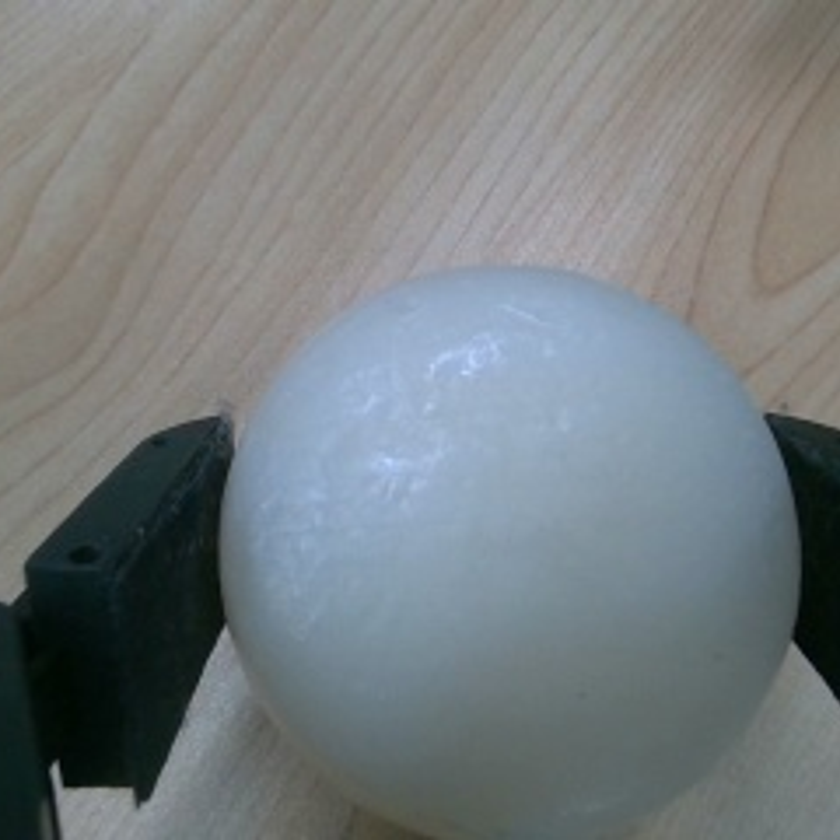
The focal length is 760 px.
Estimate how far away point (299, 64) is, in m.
0.154
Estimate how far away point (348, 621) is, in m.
0.071
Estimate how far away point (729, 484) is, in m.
0.076
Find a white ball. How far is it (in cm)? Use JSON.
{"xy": [512, 540], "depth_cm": 7.1}
